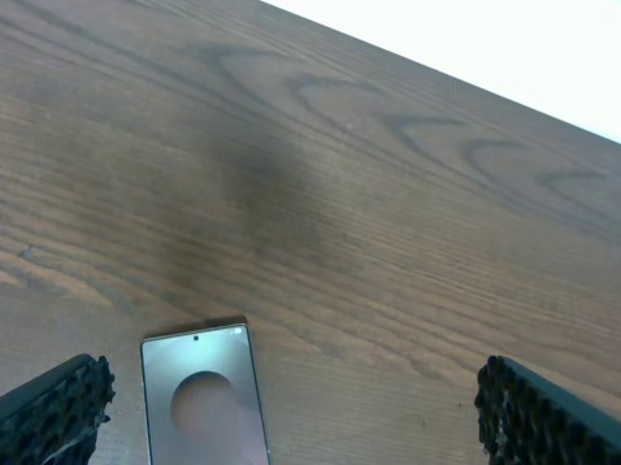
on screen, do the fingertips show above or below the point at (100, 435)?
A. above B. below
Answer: A. above
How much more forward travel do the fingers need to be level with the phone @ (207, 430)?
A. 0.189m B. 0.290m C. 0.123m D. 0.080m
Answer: C. 0.123m
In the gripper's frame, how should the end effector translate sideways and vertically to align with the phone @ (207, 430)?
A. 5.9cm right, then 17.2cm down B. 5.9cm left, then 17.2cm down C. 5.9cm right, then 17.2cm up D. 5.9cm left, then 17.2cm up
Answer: B. 5.9cm left, then 17.2cm down
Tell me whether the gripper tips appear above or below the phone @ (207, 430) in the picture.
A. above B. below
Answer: A. above
